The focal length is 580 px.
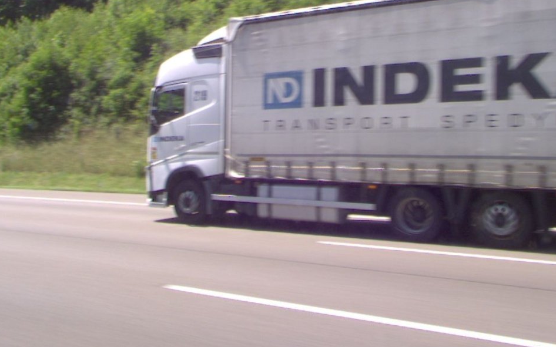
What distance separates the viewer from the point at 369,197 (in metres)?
10.1

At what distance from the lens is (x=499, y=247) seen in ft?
30.3

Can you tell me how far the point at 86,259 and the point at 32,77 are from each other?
95.0 feet

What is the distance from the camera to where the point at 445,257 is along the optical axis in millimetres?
8325

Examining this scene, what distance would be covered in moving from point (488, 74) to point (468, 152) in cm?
120

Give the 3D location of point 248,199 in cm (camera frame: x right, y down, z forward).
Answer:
(-58, 48, 1133)

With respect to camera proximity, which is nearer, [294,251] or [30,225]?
[294,251]

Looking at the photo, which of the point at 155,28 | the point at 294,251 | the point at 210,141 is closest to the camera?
the point at 294,251

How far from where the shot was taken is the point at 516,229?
29.0 feet

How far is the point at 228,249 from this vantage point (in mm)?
9004

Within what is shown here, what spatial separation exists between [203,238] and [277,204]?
5.38 feet

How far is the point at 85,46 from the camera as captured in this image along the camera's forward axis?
36.1 m

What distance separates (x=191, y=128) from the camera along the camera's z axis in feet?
39.6

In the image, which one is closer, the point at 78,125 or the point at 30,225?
the point at 30,225

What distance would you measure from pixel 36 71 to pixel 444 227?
1193 inches

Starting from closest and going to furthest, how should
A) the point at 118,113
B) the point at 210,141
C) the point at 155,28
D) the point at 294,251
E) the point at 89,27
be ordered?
the point at 294,251 < the point at 210,141 < the point at 118,113 < the point at 155,28 < the point at 89,27

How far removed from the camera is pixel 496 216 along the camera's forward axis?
8.91 meters

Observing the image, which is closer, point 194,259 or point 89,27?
point 194,259

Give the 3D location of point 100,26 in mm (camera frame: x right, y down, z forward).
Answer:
(-12456, -9975, 40277)

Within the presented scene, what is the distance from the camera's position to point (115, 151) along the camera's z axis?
28.7 meters

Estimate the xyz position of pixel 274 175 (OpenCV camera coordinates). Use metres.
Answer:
(-0.07, 0.03, 11.00)

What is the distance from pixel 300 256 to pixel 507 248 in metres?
3.42

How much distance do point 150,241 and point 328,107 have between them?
3841 millimetres
